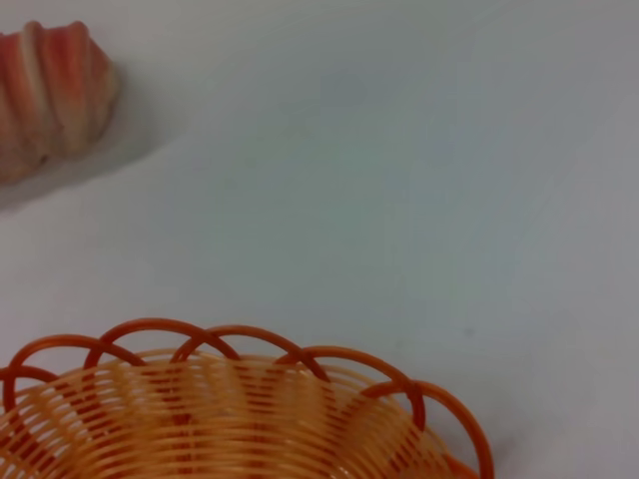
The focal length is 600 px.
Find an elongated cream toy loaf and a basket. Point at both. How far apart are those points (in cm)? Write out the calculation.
Elongated cream toy loaf: pixel (58, 82), depth ≈ 24.6 cm
Basket: pixel (185, 411), depth ≈ 19.3 cm
Offset across the image ≈ 13.4 cm
Depth offset = 24.6 − 19.3 = 5.3 cm
Total distance = √(offset across the image² + depth offset²) = √(13.4² + 5.3²) = 14.4 cm
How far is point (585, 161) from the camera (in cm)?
25.8
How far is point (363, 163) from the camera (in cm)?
26.3
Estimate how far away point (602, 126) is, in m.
0.265
